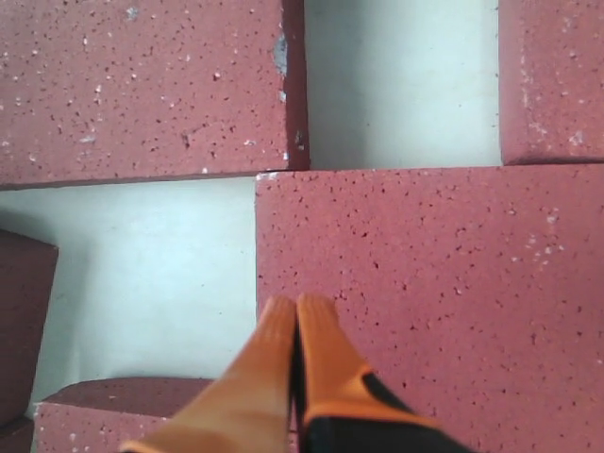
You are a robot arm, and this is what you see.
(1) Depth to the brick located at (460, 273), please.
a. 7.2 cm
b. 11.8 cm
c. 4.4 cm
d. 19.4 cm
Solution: d
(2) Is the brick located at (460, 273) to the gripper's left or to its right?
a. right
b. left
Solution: a
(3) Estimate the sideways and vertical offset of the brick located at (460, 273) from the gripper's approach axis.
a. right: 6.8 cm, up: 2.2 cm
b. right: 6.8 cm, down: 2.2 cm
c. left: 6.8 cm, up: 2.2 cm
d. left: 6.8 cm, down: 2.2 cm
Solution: b
